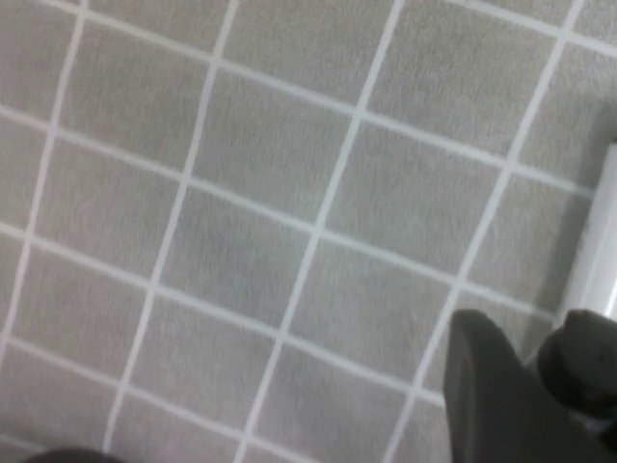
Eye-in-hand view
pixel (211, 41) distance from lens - 187 millimeters
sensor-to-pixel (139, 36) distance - 191 millimeters
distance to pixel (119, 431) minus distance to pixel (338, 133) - 33 millimeters
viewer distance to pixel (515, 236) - 182 millimeters
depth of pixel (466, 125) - 179 millimeters
